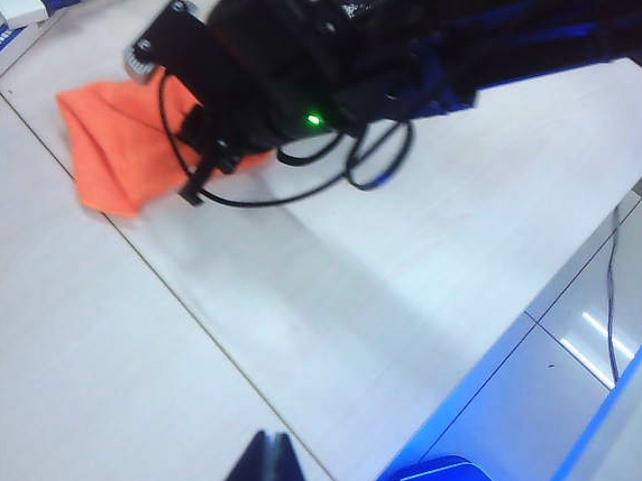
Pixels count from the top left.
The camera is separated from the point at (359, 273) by 46.5 centimetres.
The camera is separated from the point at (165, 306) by 42.2 centimetres.
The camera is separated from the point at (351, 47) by 31.2 centimetres.
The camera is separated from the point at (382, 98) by 30.1 centimetres.
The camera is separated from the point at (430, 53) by 27.7 centimetres.
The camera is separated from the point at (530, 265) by 49.7 centimetres.
